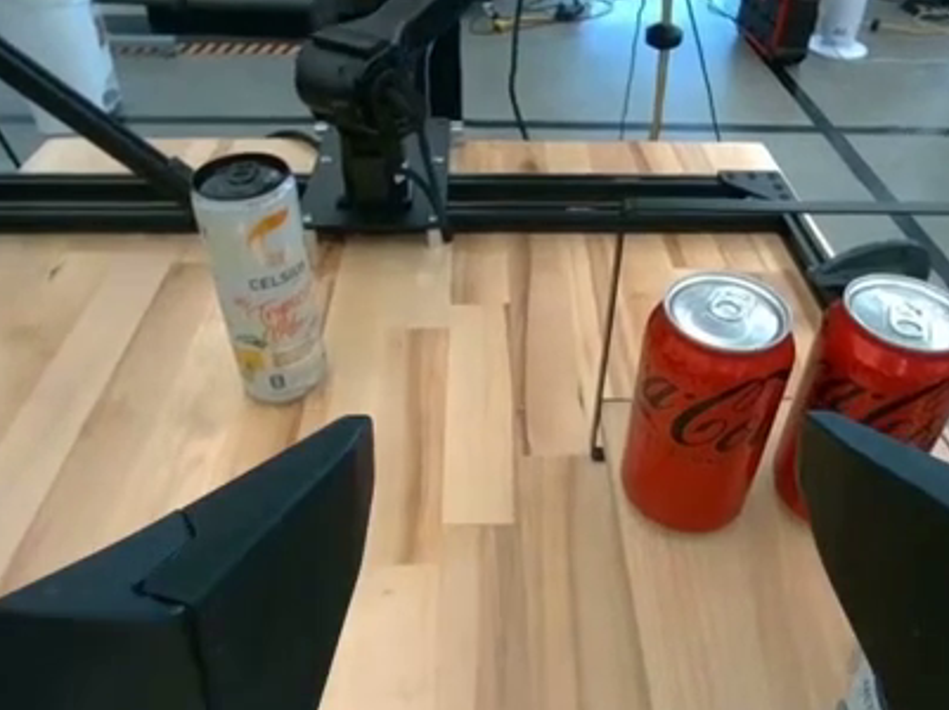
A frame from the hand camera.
Query: How far off are the gripper fingertips from the red can located at [720, 349]? Measure in cm. Leave out the unit.
Result: 21.3
